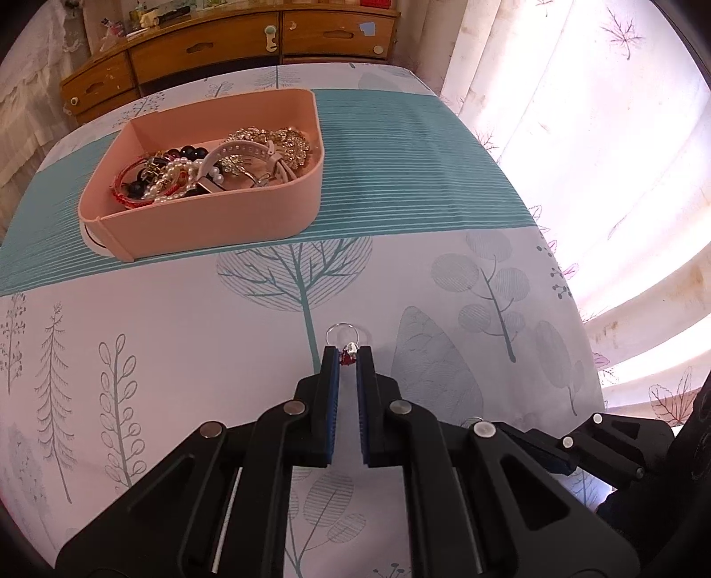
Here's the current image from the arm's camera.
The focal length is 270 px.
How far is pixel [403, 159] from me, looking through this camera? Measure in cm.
21.7 cm
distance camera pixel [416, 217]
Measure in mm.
188 mm
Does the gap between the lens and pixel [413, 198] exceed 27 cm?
No
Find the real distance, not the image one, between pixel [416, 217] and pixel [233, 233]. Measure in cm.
12.3 cm
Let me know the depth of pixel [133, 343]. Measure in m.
0.124 m
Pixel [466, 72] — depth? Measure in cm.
40.6 cm
